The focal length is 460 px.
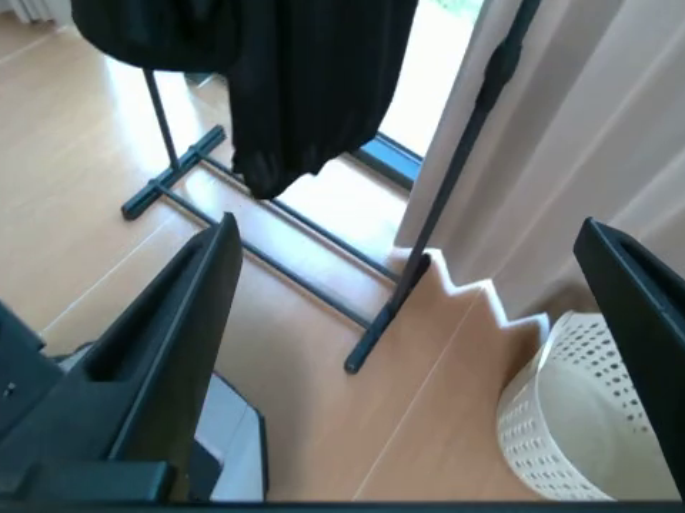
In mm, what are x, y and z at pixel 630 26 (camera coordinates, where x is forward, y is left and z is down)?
(601, -397, -319)

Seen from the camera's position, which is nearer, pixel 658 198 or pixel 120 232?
pixel 658 198

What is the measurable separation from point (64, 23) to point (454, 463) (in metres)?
1.78

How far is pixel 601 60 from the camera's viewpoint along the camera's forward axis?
2.148ft

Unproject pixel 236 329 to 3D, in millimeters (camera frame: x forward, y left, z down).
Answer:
(1153, 256, 181)

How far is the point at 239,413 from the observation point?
0.82m

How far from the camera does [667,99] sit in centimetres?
64.4

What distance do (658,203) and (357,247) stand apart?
2.433 feet

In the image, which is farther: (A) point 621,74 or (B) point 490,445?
(B) point 490,445

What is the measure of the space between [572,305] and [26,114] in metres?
1.59

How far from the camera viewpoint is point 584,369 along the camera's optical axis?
1.11 metres

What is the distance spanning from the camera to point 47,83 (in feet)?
4.76

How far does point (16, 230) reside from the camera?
1.21 metres

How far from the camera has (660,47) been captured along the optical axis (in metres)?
0.60

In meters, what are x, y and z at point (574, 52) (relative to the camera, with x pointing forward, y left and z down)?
(0.670, -0.353, -0.311)

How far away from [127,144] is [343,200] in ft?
2.10

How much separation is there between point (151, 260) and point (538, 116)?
965 mm

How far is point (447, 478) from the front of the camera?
3.384 ft

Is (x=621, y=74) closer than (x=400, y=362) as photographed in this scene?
Yes

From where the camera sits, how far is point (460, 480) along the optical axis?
1.03 m

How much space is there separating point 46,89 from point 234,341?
996 millimetres
